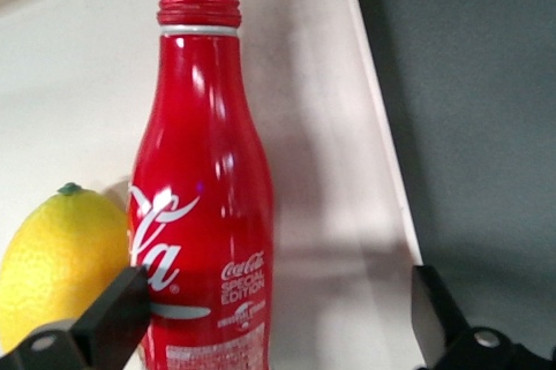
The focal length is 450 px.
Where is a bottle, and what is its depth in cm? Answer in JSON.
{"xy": [200, 206], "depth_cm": 13.6}
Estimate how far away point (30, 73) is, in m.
0.213
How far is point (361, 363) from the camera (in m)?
0.176
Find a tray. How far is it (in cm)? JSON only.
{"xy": [43, 62], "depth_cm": 21.0}
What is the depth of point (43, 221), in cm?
16.5
